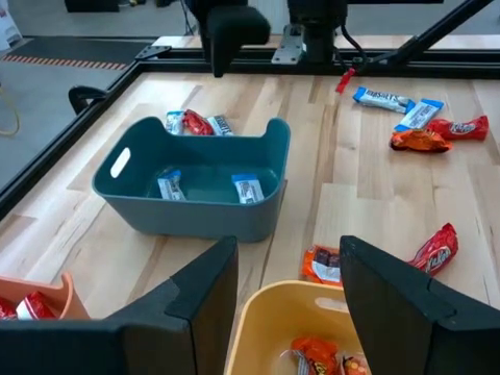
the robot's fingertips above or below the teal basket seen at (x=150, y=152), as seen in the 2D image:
below
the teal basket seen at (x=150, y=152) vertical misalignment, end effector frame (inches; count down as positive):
1.9
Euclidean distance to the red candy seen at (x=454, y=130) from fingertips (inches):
17.2
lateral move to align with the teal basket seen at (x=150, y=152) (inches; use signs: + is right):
-6.1
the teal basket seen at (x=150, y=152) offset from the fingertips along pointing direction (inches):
13.2
